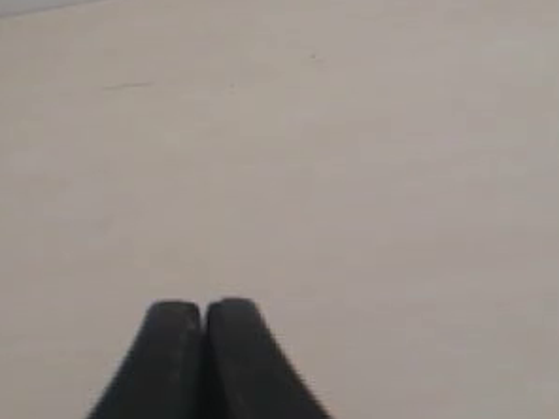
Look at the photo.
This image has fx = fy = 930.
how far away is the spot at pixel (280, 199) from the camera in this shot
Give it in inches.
18.1
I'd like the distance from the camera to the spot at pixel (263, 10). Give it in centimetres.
63.3
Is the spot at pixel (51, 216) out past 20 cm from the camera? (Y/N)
Y
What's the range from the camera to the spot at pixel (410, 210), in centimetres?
44.5
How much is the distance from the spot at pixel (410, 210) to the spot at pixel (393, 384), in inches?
4.1
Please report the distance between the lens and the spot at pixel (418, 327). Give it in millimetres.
387
